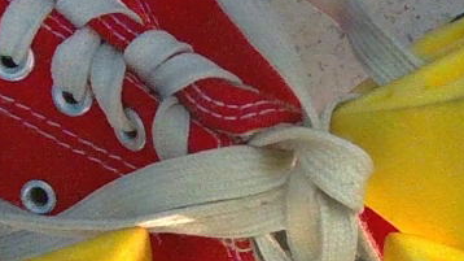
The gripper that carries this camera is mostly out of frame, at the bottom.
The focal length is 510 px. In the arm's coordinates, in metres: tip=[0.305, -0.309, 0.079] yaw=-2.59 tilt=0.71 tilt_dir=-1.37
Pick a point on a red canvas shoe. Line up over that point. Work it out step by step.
Red canvas shoe: pixel (39, 13)
Spot straight below the gripper: (262, 258)
Offset right in the picture: about -0.045 m
Offset up in the picture: about 0.049 m
Picture right, in the arm's axes = (cos(yaw), sin(yaw)) = (cos(-2.59), sin(-2.59)) = (-0.852, -0.524)
Picture up, in the arm's axes = (-sin(yaw), cos(yaw)) = (0.524, -0.852)
Move = offset right * picture right + offset up * picture up = -0.045 * (-0.852, -0.524) + 0.049 * (0.524, -0.852) = (0.064, -0.018) m
Goal = tip + move = (0.305, -0.309) + (0.064, -0.018) = (0.369, -0.327) m
Length of the move = sqrt(0.064^2 + (-0.018)^2) = 0.066 m
Lined up already (within 0.02 m)? 0.066 >= 0.02, so no
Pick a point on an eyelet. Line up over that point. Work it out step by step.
Eyelet: pixel (39, 199)
Spot straight below the gripper: (262, 258)
Offset right in the picture: about -0.043 m
Offset up in the picture: about 0.010 m
Picture right, in the arm's axes = (cos(yaw), sin(yaw)) = (cos(-2.59), sin(-2.59)) = (-0.852, -0.524)
Picture up, in the arm's axes = (-sin(yaw), cos(yaw)) = (0.524, -0.852)
Move = offset right * picture right + offset up * picture up = -0.043 * (-0.852, -0.524) + 0.010 * (0.524, -0.852) = (0.042, 0.014) m
Goal = tip + move = (0.305, -0.309) + (0.042, 0.014) = (0.347, -0.295) m
Length of the move = sqrt(0.042^2 + 0.014^2) = 0.044 m
Lined up already (within 0.02 m)? 0.044 >= 0.02, so no
